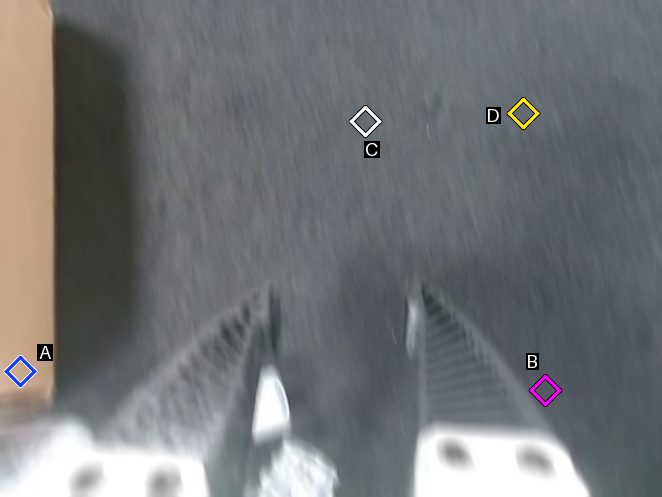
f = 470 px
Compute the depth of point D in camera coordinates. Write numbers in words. Nineteen centimetres
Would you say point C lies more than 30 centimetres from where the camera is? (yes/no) No
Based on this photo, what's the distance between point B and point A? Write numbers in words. Seventeen centimetres
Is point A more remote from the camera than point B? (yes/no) No
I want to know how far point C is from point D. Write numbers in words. Six centimetres
